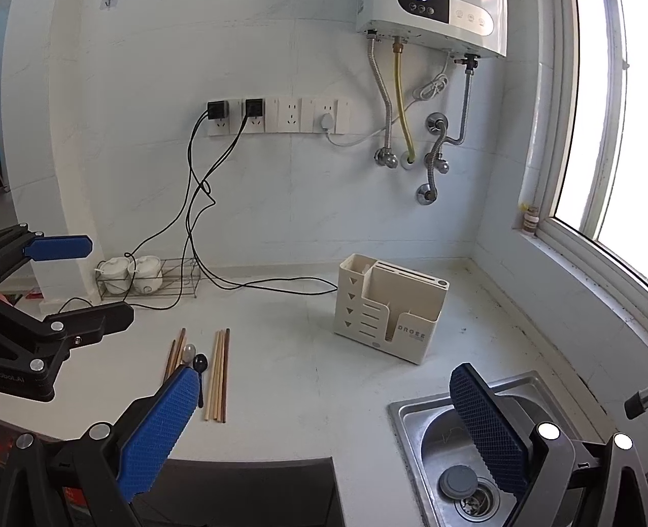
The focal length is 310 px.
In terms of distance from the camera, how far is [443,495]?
1.473ft

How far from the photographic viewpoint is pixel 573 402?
0.478 m

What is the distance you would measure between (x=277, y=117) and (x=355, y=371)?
597 mm

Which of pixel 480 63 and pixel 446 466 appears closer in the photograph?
pixel 446 466

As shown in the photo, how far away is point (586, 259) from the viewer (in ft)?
1.823

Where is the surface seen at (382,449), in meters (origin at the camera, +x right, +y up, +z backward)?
(0.094, -0.294, -0.426)

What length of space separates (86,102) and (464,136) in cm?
99.8

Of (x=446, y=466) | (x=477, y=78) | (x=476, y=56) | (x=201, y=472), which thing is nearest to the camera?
(x=201, y=472)

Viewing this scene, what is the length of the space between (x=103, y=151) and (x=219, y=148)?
0.332m

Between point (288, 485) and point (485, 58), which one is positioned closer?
point (288, 485)

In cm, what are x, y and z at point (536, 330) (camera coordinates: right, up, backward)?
(54.1, -16.2, -64.5)

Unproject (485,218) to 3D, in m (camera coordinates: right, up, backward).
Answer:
(0.502, 0.146, -0.876)

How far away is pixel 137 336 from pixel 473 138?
1.026 metres

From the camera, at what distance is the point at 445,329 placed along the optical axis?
0.711 m

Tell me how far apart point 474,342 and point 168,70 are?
38.72 inches

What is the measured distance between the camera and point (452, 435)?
526 mm

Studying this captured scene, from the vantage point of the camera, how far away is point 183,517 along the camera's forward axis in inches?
21.44

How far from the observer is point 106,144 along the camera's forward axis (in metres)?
0.629

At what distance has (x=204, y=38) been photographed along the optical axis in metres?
0.553

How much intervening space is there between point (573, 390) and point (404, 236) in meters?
0.635

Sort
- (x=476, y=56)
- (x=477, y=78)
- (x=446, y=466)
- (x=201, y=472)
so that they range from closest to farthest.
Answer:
(x=201, y=472) < (x=446, y=466) < (x=476, y=56) < (x=477, y=78)

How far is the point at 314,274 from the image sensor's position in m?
0.894
